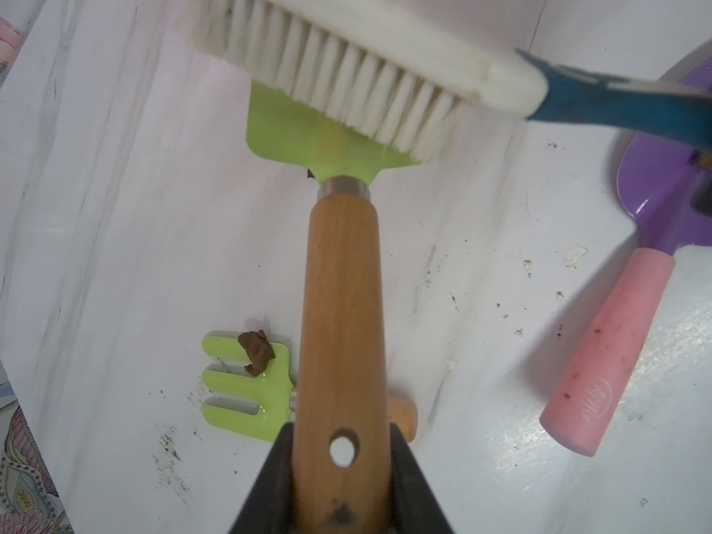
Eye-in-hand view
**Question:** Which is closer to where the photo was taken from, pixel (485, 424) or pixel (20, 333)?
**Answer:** Pixel (485, 424).

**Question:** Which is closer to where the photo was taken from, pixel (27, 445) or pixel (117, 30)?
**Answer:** Pixel (117, 30).

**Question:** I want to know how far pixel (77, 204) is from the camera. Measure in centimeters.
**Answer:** Roughly 33 cm.

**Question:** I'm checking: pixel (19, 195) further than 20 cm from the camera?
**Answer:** Yep.

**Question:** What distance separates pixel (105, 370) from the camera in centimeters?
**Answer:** Roughly 33 cm.

